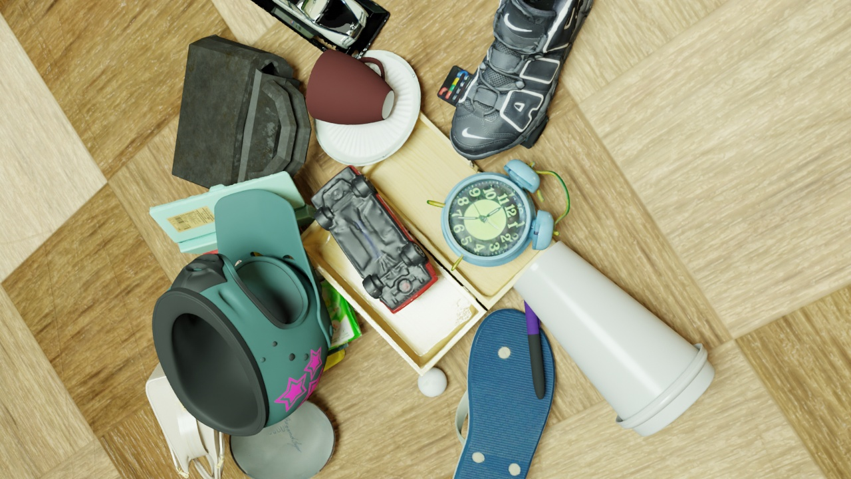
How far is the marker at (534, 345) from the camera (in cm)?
77.3
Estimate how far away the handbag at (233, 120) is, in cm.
82.3
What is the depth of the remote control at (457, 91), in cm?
75.8
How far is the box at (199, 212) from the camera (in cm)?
81.6
